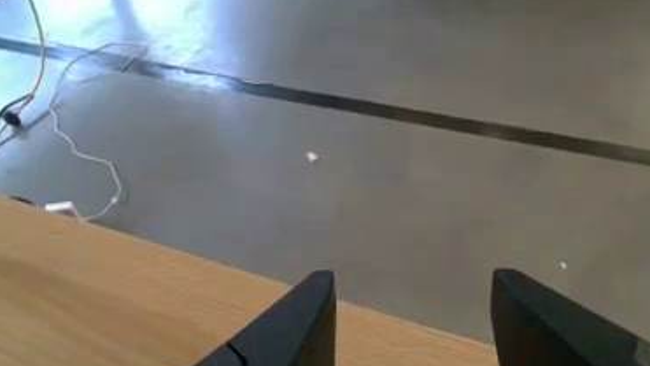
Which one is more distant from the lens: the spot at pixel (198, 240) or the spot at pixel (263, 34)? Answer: the spot at pixel (263, 34)
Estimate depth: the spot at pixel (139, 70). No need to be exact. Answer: 231cm
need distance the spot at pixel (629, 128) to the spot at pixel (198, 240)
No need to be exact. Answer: 137cm
